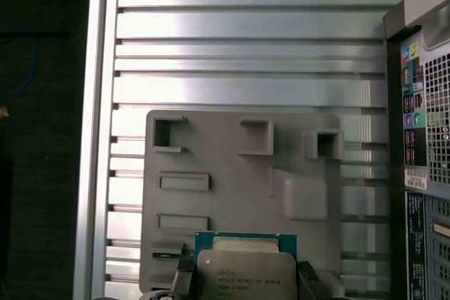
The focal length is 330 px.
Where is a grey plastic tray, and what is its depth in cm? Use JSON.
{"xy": [243, 188], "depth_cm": 37.1}
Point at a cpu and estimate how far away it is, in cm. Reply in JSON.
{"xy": [245, 280], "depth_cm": 14.6}
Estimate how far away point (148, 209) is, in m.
0.37
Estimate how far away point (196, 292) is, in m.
0.14
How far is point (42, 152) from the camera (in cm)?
129.7
